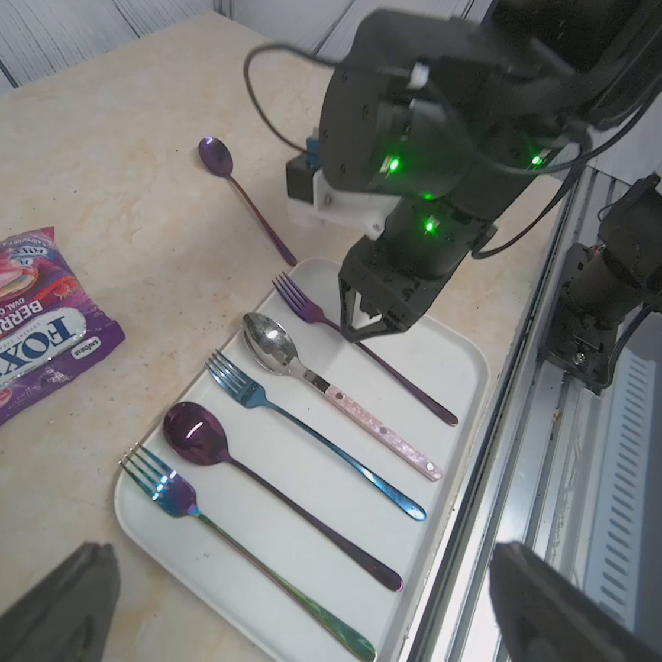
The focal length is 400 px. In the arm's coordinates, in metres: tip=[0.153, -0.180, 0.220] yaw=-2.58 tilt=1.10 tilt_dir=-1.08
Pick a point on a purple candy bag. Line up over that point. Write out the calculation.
Purple candy bag: at (16, 332)
Spot straight below the gripper: (243, 595)
Error right in the picture ≈ -0.185 m
Error up in the picture ≈ 0.155 m
Picture right, in the arm's axes = (cos(yaw), sin(yaw)) = (cos(-2.58), sin(-2.58)) = (-0.846, -0.533)
Picture up, in the arm's axes = (-sin(yaw), cos(yaw)) = (0.533, -0.846)
Move = error right × picture right + error up × picture up = -0.185 × (-0.846, -0.533) + 0.155 × (0.533, -0.846) = (0.239, -0.033) m
New position = tip + move = (0.153, -0.180) + (0.239, -0.033) = (0.392, -0.213) m
Length of the move = √(0.239² + (-0.033)²) = 0.241 m
Lined up to begin with (within 0.02 m)? 0.241 ≥ 0.02, so no
